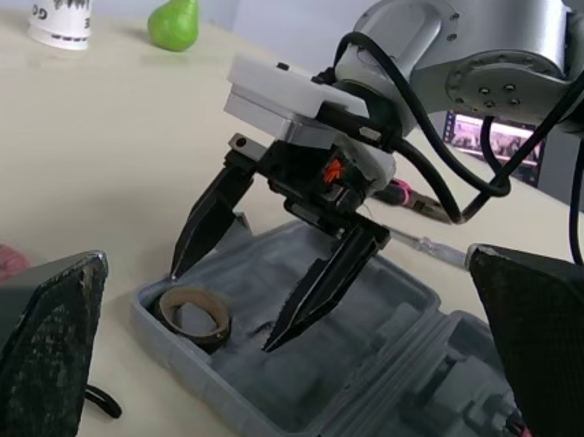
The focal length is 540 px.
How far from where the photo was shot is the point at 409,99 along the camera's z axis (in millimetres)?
286

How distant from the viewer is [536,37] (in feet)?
0.898

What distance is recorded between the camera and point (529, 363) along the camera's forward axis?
87 mm

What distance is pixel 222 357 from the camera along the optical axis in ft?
0.874

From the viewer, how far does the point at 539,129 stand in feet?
0.950

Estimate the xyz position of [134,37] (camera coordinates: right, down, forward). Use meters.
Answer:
(-0.239, -0.276, 0.797)

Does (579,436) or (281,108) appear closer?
(579,436)

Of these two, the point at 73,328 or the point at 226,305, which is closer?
the point at 73,328

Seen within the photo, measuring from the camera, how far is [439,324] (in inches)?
13.96

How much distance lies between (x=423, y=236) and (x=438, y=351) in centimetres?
19.1

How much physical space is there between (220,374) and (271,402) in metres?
0.027

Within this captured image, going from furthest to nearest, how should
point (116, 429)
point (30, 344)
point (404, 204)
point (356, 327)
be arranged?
point (404, 204) > point (356, 327) > point (116, 429) > point (30, 344)

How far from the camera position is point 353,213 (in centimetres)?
29.0

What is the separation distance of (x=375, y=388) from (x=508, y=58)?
0.588 ft

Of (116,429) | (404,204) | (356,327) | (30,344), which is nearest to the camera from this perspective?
(30,344)

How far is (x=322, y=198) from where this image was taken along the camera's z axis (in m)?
0.290

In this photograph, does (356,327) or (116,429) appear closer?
(116,429)

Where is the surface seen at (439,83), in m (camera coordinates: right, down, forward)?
(0.079, -0.072, 0.295)

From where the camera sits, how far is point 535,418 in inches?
3.40

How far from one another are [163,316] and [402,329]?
0.149m

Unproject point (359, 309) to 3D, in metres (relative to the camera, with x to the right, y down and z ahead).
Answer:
(0.043, 0.059, 0.354)

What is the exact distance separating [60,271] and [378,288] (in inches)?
12.58

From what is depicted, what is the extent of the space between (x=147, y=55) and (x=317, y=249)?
0.473 metres
